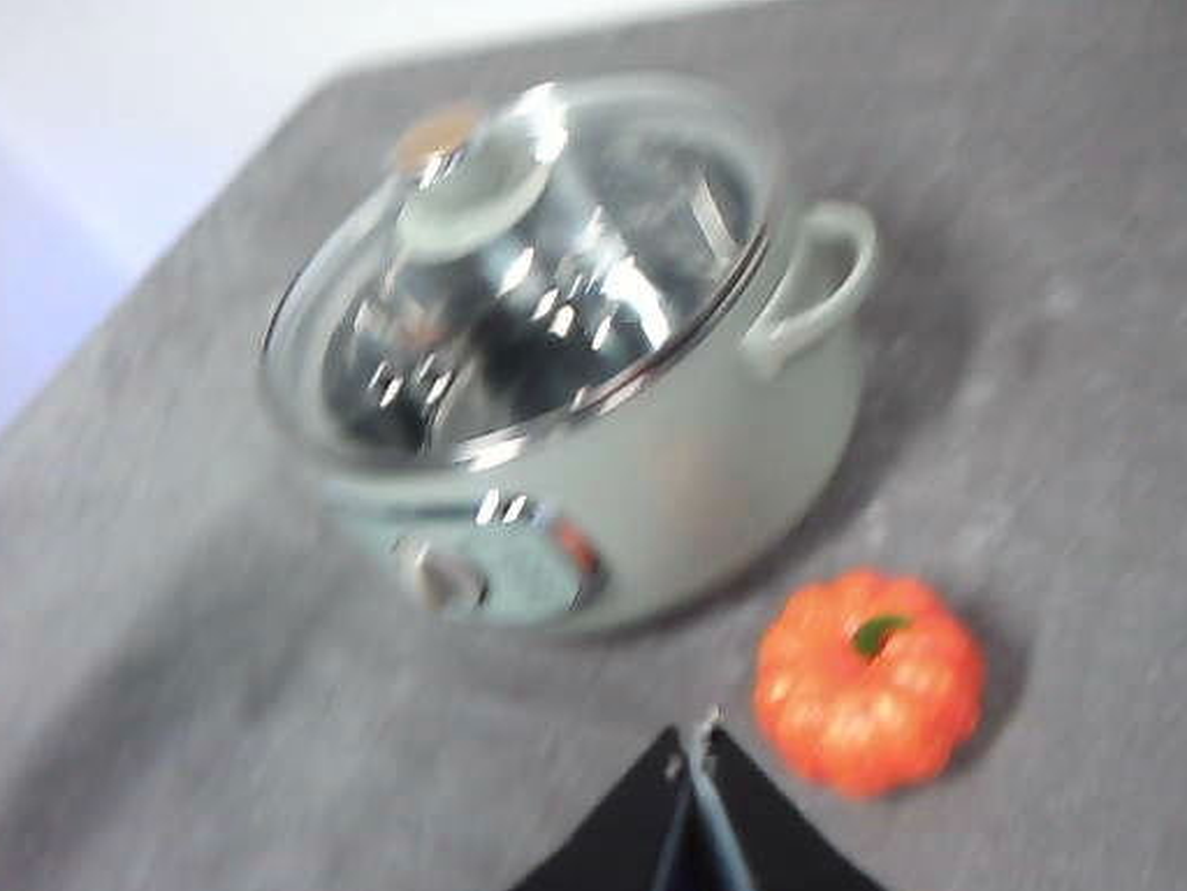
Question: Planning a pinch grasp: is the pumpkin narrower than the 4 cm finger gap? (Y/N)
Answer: N.

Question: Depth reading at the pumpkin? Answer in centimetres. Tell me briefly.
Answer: Estimated at 35.7 cm.

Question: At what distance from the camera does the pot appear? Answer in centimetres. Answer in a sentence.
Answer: I'd say 38.8 cm.

